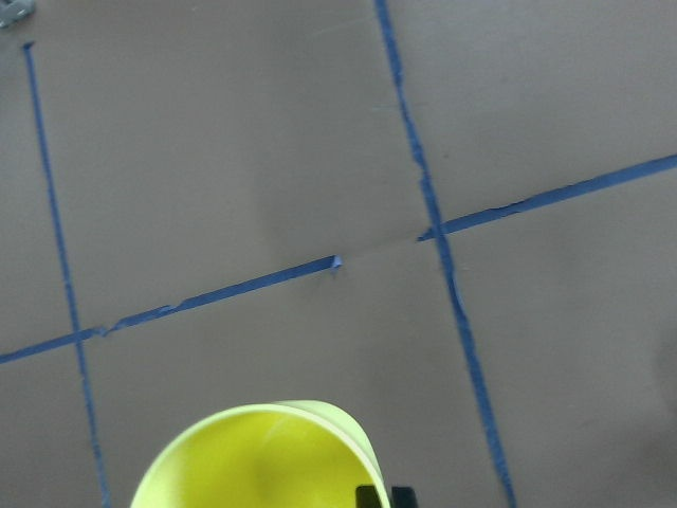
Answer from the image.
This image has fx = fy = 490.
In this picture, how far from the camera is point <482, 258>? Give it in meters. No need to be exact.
Approximately 0.39 meters.
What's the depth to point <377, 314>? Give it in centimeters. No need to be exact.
Approximately 42 centimeters.
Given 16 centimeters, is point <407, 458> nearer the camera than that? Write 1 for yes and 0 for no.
0
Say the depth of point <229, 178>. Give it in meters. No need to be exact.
Approximately 0.47 meters.
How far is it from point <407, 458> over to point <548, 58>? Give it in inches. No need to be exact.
Approximately 13 inches.
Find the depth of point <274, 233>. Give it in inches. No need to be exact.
Approximately 18 inches.
